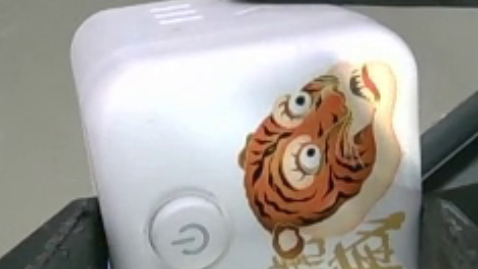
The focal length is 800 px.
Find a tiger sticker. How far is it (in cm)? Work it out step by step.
Position in the image: (320, 162)
Opposite edges: (249, 201), (390, 122)
Apparent span = √((390 − 249)² + (201 − 122)²) = 162 px
True span ≈ 2.7 cm
Depth = focal length × true span / apparent span = 800 × 2.7 / 162 = 13.3 cm
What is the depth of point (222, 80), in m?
0.125
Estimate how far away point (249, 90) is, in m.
0.126
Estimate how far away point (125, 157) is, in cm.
12.5
